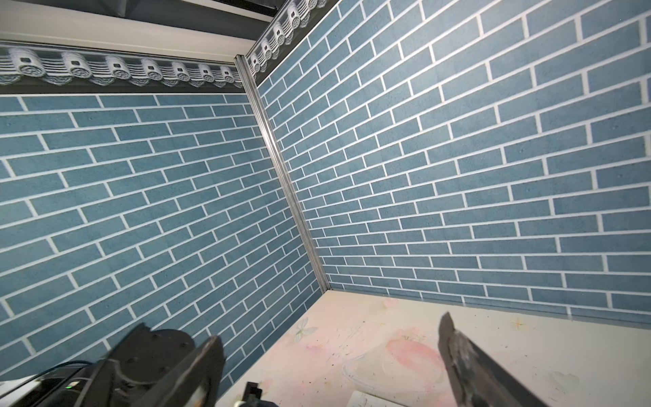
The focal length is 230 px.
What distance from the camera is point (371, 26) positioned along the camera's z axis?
1.869 feet

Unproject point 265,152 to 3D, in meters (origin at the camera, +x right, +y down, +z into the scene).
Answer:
(-0.254, -0.218, 0.916)

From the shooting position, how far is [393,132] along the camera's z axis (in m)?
0.625

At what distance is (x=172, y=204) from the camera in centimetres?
67.5

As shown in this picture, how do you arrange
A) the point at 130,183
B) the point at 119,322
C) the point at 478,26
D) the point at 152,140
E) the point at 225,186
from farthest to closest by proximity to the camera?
the point at 225,186
the point at 152,140
the point at 130,183
the point at 119,322
the point at 478,26

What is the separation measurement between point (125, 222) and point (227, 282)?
31.6 centimetres

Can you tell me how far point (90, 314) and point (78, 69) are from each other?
1.788 ft

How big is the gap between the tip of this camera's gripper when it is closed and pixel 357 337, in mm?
671

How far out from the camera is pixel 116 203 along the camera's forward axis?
58.7cm

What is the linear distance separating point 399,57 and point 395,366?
0.695m

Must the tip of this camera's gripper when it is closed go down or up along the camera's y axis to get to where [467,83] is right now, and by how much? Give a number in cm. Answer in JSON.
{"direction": "up", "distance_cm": 30.6}

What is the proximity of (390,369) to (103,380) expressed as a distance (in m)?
0.538

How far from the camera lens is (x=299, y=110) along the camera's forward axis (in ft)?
2.638

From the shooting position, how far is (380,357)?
589 millimetres

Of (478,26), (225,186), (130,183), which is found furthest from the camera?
(225,186)

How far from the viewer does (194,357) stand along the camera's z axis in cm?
8.0

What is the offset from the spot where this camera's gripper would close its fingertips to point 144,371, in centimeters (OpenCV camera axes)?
(-17.2, 8.8, 11.6)

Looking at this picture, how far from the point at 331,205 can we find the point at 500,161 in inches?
20.42

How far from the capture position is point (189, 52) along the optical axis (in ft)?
2.319

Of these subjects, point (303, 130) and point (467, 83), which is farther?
point (303, 130)

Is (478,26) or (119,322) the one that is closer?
(478,26)

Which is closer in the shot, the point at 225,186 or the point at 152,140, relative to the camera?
the point at 152,140

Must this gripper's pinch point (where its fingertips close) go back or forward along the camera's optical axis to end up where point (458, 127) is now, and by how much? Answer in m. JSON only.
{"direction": "forward", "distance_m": 0.434}

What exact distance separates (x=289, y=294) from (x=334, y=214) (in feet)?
1.138

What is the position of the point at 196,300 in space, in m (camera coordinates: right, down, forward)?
(-0.398, 0.251, 0.684)

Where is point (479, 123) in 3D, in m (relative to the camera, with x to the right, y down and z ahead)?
(0.331, -0.180, 0.503)

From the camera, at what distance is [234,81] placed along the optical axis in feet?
2.776
